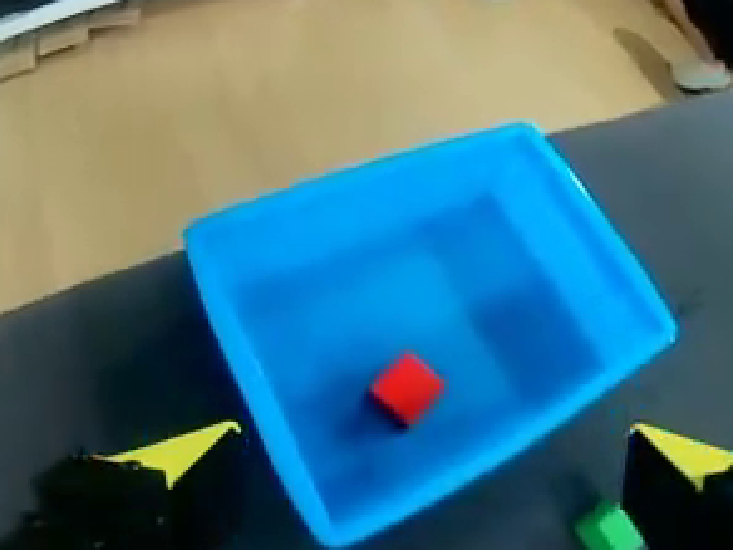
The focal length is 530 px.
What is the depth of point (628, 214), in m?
0.42
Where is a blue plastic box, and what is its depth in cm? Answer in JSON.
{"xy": [468, 254], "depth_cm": 35.6}
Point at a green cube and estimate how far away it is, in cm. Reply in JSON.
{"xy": [606, 531], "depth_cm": 25.3}
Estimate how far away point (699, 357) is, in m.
0.36
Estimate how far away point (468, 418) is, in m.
0.30
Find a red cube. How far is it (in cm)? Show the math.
Location: (405, 390)
Endpoints: (385, 411), (428, 368)
Size in pixels = √((428 - 385)² + (411 - 368)²) = 61 px
Actual size ≈ 3.2 cm
Depth = focal length · actual size / size in pixels = 530 · 3.2 / 61 = 27.8 cm
